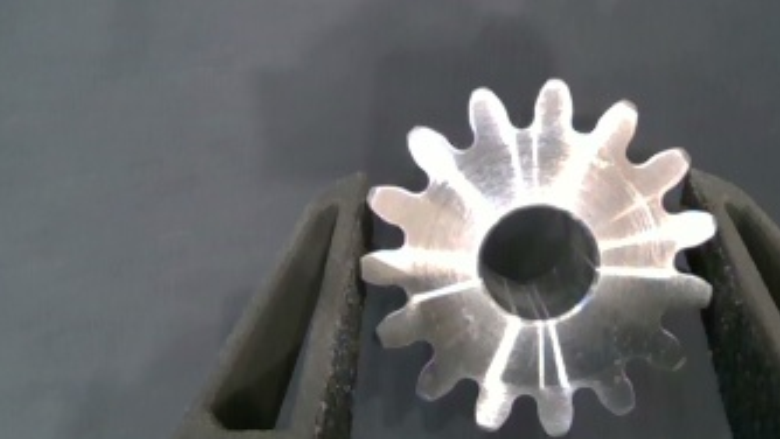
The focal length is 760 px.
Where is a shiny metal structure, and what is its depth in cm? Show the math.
Location: (587, 302)
Opposite edges: (524, 394), (557, 81)
Size in pixels = sqrt((557 - 524)**2 + (394 - 81)**2) = 315 px
Real size ~ 4.2 cm
Distance from the camera = focal length * real size / size in pixels = 760 * 4.2 / 315 = 10.1 cm
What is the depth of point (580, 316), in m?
0.10
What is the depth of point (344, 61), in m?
0.15
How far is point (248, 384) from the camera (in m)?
0.08
